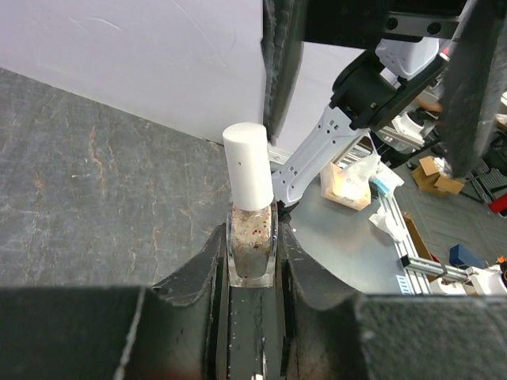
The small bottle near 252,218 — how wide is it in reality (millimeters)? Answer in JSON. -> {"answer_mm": 18}
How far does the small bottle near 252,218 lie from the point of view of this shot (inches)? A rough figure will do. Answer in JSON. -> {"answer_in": 5}
